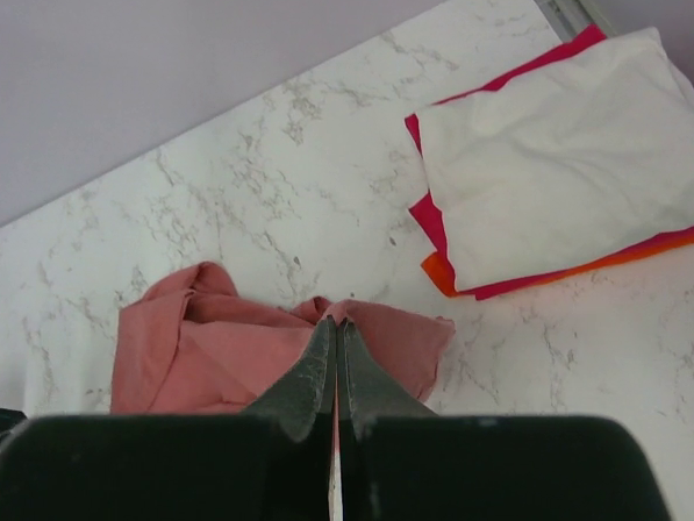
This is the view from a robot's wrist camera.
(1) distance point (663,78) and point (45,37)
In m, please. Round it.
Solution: Around 0.70 meters.
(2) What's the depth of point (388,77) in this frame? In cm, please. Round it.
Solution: Around 65 centimeters.
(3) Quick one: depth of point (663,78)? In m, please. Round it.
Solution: 0.39 meters or so.
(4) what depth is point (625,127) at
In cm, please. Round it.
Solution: About 38 centimeters.
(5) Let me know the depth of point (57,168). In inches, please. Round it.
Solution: Somewhere near 31 inches.
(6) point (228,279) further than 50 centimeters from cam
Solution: yes
